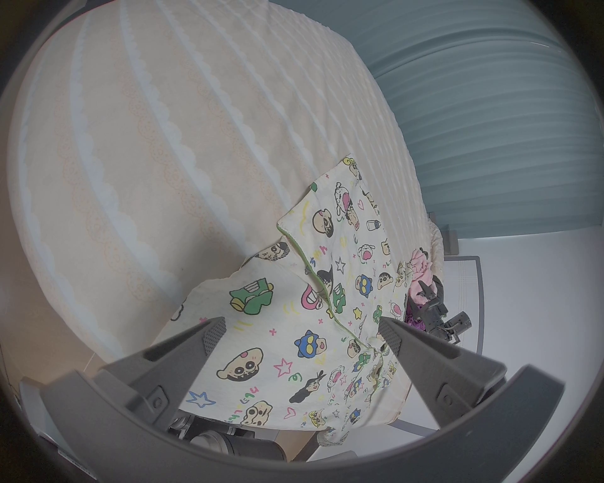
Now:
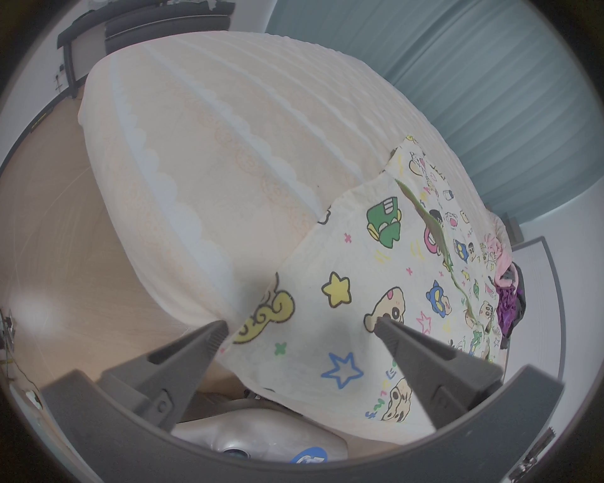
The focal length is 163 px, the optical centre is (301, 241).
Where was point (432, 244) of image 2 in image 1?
[311, 302]
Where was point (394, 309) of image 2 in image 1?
[249, 363]
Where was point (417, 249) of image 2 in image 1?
[292, 308]
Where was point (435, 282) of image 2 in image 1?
[308, 331]
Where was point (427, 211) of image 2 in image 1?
[315, 272]
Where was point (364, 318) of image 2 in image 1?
[217, 372]
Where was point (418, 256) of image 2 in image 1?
[289, 316]
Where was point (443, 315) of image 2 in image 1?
[311, 356]
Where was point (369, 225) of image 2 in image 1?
[233, 300]
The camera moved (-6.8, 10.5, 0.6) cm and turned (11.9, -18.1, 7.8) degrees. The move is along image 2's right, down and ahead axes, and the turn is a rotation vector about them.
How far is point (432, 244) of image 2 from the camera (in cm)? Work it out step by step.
Match in image 1: (311, 302)
Lens distortion: too large to triangulate
Depth by eye: about 15.9 cm
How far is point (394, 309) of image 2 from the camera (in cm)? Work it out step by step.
Match in image 1: (249, 363)
Lens distortion: too large to triangulate
Depth by eye: about 11.4 cm
